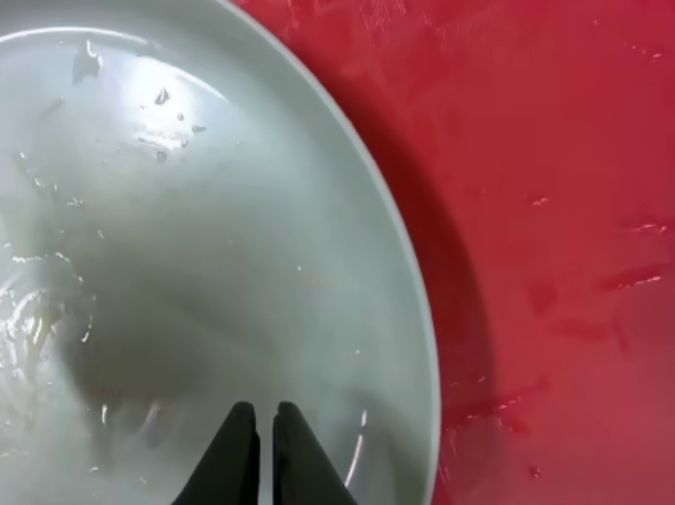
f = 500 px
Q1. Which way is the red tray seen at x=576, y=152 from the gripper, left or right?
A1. Right, as far as I can tell.

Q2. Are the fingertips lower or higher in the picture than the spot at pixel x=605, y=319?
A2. In the picture, the fingertips appear lower than the spot at pixel x=605, y=319.

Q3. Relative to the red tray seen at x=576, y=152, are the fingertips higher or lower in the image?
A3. The fingertips are lower in the image.

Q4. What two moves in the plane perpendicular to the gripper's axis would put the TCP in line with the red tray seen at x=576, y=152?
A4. The gripper should go 0.060 m right and 0.048 m up.

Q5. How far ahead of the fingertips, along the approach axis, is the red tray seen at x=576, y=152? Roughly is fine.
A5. Close to 1 inch.

